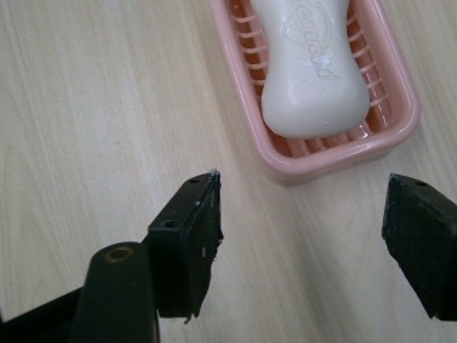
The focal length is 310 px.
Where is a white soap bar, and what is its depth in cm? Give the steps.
Location: (316, 95)
Edges: (267, 70), (355, 62)
Size in the image = √((355 − 267)² + (70 − 62)²) = 88 px
True size ≈ 4.0 cm
Depth = focal length × true size ÷ size in the image = 310 × 4.0 ÷ 88 = 14.1 cm
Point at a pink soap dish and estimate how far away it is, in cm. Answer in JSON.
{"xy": [299, 160], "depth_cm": 14.7}
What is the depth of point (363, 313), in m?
0.168
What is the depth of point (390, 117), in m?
0.162
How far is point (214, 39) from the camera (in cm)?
18.9
